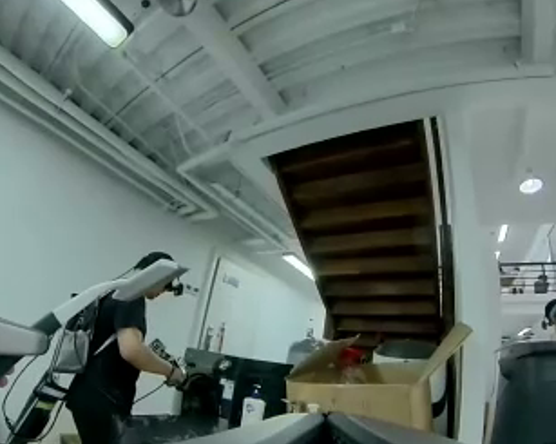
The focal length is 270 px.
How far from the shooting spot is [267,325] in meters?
3.844

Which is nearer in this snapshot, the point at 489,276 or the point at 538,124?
the point at 489,276

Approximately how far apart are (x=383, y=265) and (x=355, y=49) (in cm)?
172.5

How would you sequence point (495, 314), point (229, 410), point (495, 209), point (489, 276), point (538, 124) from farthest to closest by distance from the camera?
point (495, 209) → point (538, 124) → point (489, 276) → point (495, 314) → point (229, 410)

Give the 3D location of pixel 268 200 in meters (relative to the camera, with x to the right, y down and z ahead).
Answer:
(-0.103, -0.244, 3.134)

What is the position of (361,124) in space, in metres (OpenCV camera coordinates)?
(0.514, -0.645, 1.719)

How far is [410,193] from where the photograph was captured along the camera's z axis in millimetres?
2005

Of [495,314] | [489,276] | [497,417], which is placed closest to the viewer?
[497,417]

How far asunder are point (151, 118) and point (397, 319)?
3.044 meters

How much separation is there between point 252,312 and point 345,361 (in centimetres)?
259.3

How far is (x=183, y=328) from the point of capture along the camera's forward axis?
9.312 ft

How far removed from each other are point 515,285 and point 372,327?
4544mm

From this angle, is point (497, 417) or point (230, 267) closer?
point (497, 417)

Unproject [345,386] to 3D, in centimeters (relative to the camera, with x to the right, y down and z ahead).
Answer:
(22.0, 56.8, 81.5)

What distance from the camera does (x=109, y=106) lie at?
2.289 meters

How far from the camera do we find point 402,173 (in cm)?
193.2

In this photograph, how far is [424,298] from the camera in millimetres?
2333

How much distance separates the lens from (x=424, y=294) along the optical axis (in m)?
2.211

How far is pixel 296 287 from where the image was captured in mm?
4459

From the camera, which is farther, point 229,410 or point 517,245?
point 517,245

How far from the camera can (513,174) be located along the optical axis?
3991mm

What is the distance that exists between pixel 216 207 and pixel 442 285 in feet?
7.741

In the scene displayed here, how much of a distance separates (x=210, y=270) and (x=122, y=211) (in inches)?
47.32
